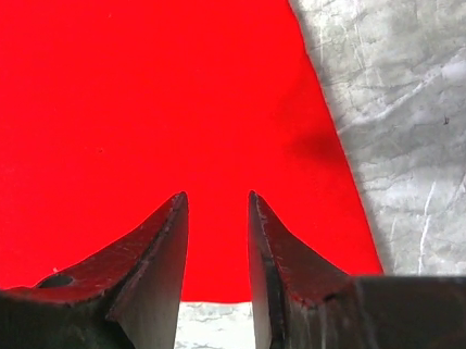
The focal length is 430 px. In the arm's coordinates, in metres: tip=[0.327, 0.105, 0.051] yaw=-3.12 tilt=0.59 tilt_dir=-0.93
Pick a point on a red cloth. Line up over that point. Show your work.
Red cloth: at (96, 59)
Going straight down, the gripper lands at: (253, 161)
Offset right in the image ≈ -0.071 m
Offset up in the image ≈ 0.040 m
Image right, in the arm's axes = (cos(yaw), sin(yaw)) = (cos(-3.12), sin(-3.12)) = (-1.000, -0.022)
Image up, in the arm's axes = (-sin(yaw), cos(yaw)) = (0.022, -1.000)
Move = offset right × image right + offset up × image up = -0.071 × (-1.000, -0.022) + 0.040 × (0.022, -1.000) = (0.072, -0.038) m
New position = tip + move = (0.327, 0.105) + (0.072, -0.038) = (0.399, 0.067) m
Length of the move = √(0.072² + (-0.038)²) = 0.081 m
Lined up before the move (within 0.02 m)? 0.081 ≥ 0.02, so no
